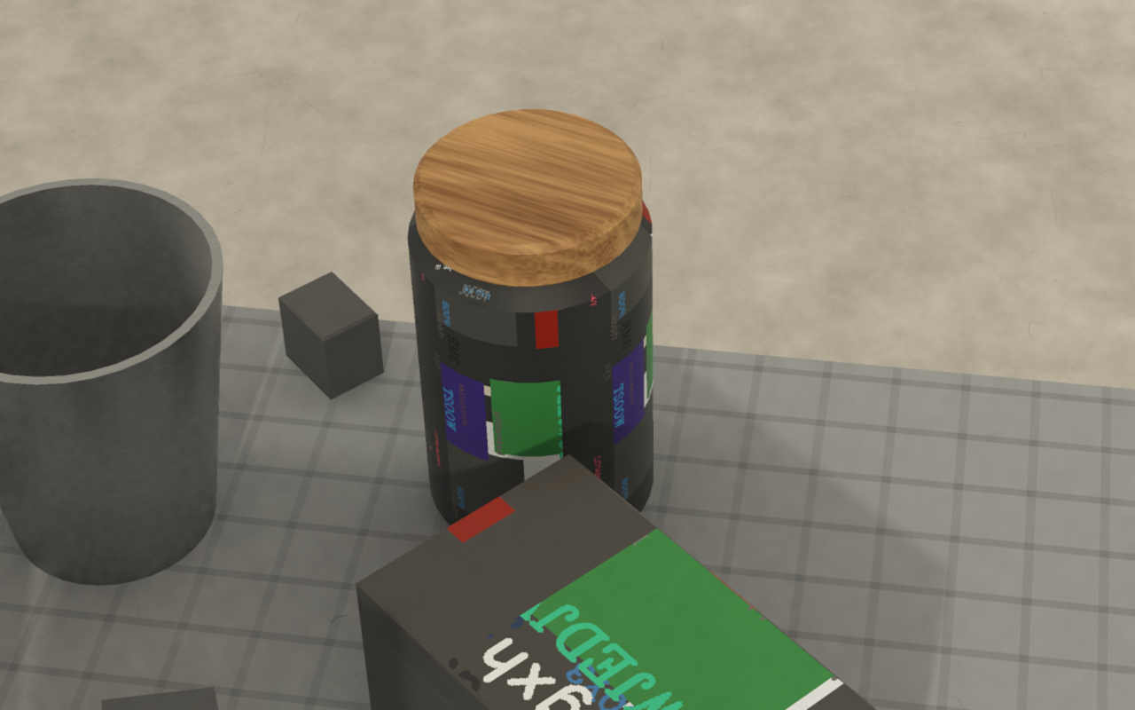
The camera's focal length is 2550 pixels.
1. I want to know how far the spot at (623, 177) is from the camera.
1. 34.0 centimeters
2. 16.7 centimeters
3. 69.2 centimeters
3.
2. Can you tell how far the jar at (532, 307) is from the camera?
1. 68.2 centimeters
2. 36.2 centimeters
1.
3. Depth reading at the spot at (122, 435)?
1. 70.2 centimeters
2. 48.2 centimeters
1.
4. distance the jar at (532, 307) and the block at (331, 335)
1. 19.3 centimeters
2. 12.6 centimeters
2.
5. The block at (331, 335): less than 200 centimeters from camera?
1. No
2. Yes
2.
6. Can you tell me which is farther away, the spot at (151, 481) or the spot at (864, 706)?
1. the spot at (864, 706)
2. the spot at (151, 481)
2.
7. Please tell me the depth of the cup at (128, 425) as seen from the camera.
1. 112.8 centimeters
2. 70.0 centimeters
2.
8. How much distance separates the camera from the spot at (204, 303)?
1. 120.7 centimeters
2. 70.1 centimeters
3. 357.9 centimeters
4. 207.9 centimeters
2.
